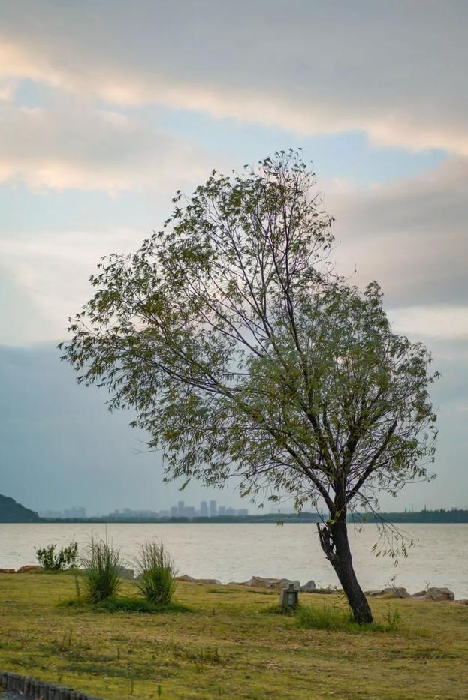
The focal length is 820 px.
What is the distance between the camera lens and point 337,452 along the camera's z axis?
14.7 meters

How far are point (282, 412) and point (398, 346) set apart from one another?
9.35ft

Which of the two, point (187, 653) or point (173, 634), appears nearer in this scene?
point (187, 653)

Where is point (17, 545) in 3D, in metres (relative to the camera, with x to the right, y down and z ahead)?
(-19.67, 17.76, 74.54)

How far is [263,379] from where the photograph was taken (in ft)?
46.3

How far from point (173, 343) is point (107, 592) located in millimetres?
5458

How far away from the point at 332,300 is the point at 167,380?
3.43 metres

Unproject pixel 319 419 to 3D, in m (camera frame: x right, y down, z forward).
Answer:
(1.51, 1.22, 14.50)

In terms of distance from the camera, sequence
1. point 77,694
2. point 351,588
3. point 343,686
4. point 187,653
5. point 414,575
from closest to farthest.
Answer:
point 77,694
point 343,686
point 187,653
point 351,588
point 414,575

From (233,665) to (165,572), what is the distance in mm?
7141

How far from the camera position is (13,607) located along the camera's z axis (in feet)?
51.7

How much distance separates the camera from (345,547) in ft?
49.6

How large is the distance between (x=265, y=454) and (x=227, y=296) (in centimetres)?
312

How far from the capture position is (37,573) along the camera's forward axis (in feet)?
79.7

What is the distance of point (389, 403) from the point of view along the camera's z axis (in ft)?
48.4

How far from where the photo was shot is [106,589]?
54.3 ft

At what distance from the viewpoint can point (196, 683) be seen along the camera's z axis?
8.39m

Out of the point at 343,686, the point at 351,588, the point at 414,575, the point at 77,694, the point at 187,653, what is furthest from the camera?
the point at 414,575

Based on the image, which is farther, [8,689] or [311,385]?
[311,385]

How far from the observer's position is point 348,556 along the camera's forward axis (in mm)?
15162

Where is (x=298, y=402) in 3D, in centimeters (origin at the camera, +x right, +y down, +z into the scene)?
(111, 90, 1403)

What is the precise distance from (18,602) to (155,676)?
29.2ft

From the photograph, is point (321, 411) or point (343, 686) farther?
point (321, 411)
